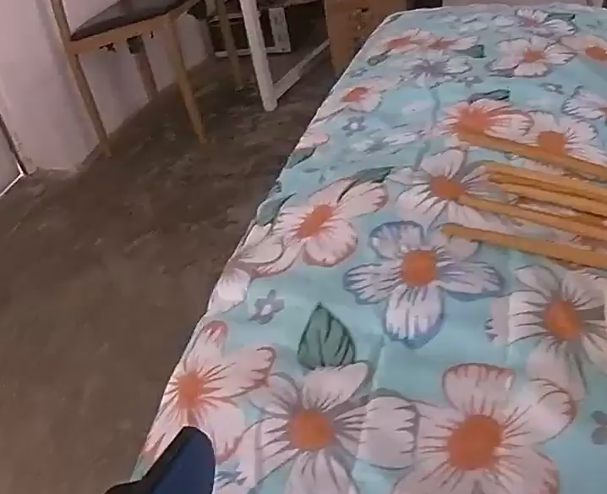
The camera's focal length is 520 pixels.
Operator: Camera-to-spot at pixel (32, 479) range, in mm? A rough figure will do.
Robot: 776
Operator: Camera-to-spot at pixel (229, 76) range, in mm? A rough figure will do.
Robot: 1823
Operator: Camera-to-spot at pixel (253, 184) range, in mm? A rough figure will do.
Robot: 1251
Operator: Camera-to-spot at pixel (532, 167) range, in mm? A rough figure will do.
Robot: 261
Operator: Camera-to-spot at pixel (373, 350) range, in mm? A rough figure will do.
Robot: 204
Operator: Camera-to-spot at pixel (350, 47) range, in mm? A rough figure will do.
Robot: 1417
